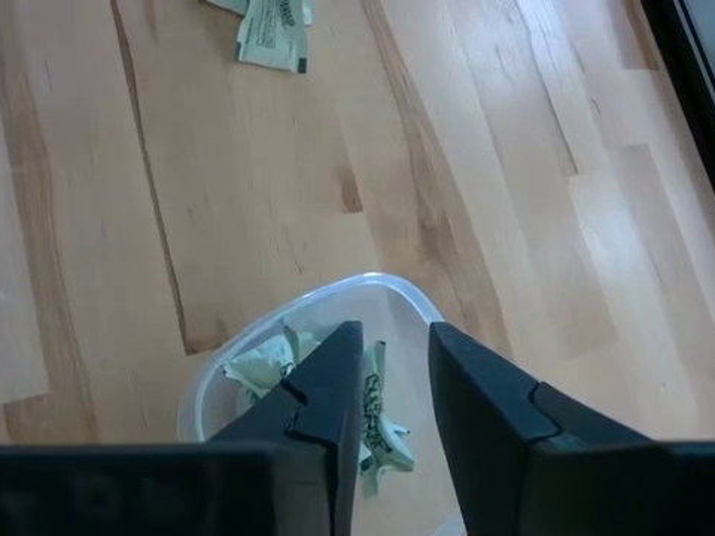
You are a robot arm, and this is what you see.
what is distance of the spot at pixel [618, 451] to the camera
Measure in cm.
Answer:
Looks like 4.6 cm.
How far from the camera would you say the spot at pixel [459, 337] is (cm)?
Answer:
9.8 cm.
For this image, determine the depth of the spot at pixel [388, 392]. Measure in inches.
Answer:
About 8.0 in.
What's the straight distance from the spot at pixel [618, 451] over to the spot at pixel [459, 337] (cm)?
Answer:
Roughly 5.2 cm in a straight line.
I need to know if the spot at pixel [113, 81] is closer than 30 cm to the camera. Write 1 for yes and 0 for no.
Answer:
1
